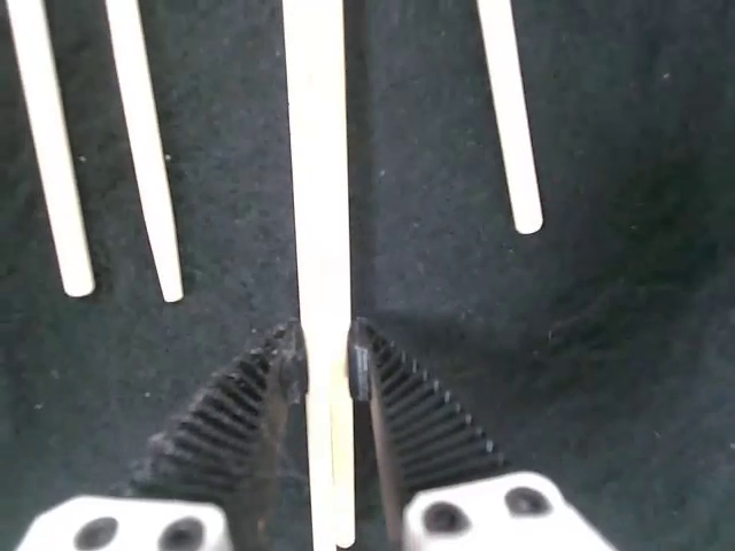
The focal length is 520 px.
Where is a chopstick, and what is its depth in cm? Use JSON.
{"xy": [319, 172], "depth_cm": 12.1}
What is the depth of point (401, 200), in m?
0.125
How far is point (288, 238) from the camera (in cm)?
12.6
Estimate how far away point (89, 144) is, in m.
0.117
